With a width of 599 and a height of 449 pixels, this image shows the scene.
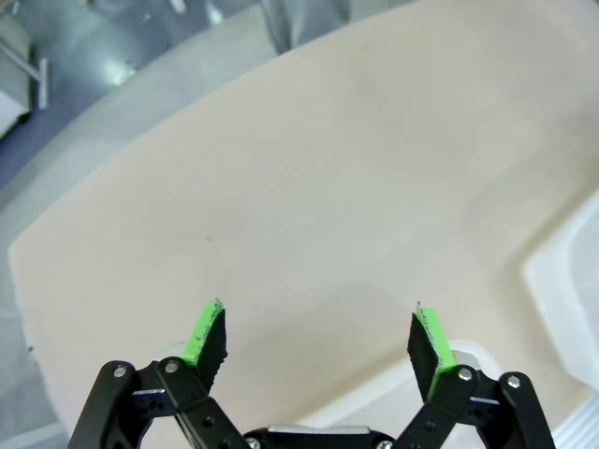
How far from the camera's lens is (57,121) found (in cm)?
148.1

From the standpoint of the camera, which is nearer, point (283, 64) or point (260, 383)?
point (260, 383)

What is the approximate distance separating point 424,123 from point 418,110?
1.8cm

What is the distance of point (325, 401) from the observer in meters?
0.314

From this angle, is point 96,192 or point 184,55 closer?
point 96,192

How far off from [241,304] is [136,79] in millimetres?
1577

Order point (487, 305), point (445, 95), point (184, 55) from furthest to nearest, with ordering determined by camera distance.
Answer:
1. point (184, 55)
2. point (445, 95)
3. point (487, 305)

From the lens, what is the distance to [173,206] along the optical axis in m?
0.370

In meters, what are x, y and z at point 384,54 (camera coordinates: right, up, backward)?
(0.107, 0.221, -0.382)

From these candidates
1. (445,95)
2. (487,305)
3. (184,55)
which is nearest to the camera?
(487,305)

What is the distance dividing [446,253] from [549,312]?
0.151 meters

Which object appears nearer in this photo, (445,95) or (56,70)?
(445,95)

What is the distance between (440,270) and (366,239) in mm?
84

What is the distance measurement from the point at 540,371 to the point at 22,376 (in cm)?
201.7

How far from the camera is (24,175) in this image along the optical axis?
4.762 ft

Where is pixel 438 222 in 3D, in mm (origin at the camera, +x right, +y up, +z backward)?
(146, 8, -337)

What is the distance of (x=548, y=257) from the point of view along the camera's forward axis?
0.315m

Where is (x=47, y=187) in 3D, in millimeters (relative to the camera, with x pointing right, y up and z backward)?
(-1311, 218, -1415)

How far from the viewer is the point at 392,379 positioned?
1.023ft

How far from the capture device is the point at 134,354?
0.341 m

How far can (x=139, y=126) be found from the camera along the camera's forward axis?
4.584 feet

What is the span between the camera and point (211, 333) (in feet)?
0.387

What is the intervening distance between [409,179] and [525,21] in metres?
0.365
